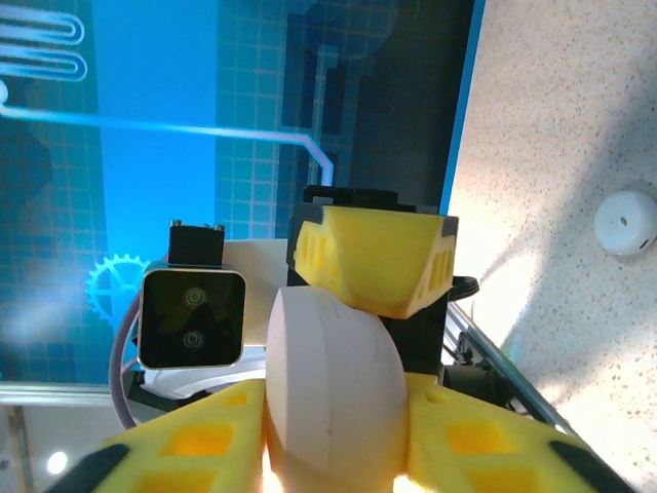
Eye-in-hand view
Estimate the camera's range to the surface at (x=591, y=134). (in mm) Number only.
362

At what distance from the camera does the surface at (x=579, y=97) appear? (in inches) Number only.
15.1

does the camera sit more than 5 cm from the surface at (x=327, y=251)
yes

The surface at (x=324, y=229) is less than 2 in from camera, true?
no

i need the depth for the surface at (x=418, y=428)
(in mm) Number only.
75

